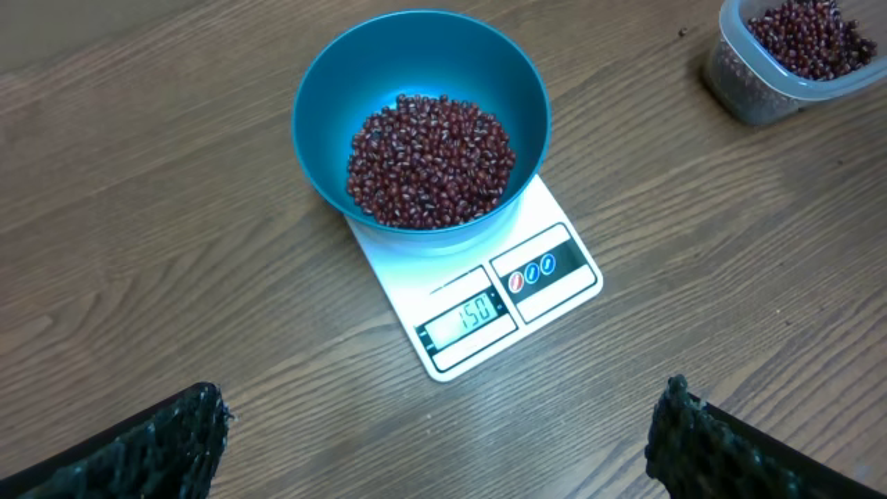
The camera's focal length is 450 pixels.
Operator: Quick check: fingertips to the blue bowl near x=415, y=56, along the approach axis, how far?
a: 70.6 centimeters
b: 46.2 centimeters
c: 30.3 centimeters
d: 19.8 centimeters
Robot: c
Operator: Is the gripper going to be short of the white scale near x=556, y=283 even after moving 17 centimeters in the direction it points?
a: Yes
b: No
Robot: a
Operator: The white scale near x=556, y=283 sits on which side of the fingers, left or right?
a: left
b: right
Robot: b
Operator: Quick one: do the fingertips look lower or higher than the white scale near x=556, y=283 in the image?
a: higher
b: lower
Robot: b
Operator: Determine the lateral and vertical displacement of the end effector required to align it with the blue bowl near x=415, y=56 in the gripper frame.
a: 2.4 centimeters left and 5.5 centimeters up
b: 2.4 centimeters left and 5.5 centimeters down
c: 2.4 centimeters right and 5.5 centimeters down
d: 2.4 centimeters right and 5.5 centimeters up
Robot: a
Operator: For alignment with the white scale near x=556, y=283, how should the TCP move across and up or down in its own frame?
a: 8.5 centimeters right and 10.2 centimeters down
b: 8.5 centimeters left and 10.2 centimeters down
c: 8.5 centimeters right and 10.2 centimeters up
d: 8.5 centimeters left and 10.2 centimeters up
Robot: a
